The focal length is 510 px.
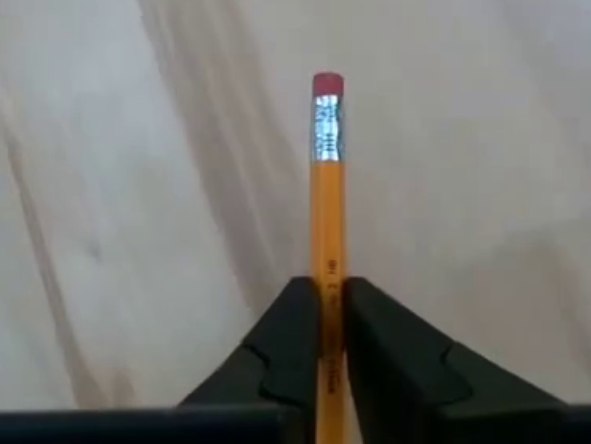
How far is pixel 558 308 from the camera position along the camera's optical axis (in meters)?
0.12

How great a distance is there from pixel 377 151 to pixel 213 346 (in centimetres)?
6.3

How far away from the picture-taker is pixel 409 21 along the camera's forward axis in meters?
0.14

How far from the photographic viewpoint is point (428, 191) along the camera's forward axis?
129mm

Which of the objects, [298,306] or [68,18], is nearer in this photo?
[298,306]

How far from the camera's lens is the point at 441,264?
0.413 ft

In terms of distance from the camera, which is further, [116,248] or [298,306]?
[116,248]

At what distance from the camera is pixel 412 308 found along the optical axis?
0.407 feet

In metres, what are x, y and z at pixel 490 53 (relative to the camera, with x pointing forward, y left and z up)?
(0.136, -0.052, 0.045)

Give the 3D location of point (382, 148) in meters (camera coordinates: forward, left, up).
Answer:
(0.131, -0.022, 0.019)

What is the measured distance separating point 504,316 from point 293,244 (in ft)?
0.17

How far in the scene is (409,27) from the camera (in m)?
0.14

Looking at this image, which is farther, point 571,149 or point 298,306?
point 571,149

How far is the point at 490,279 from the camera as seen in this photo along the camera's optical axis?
0.411 ft

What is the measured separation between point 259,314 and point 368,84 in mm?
66

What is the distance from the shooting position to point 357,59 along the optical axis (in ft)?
0.45

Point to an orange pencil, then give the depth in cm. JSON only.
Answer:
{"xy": [325, 216], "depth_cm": 10.8}

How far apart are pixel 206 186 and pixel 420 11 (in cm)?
7.5
